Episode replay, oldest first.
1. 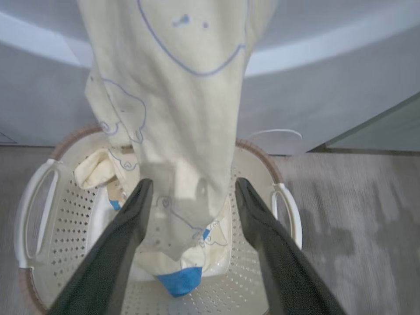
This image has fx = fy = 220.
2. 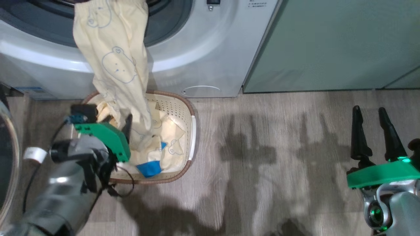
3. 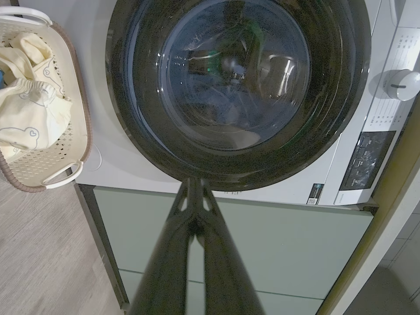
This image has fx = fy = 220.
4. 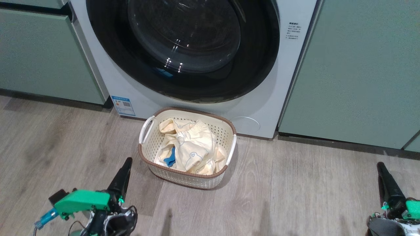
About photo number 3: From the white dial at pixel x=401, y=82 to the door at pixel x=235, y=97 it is 299 mm.
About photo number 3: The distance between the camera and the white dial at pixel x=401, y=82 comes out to 388 mm.
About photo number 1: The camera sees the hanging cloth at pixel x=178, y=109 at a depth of 140 mm.
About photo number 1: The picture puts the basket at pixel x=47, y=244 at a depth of 233 mm.
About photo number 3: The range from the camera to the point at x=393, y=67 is 395 mm.
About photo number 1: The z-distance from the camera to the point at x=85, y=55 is 176 mm.
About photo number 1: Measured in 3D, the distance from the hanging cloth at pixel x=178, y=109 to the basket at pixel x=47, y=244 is 234 mm.
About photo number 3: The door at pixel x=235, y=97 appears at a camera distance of 464 mm.
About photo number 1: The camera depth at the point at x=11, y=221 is 329 mm.
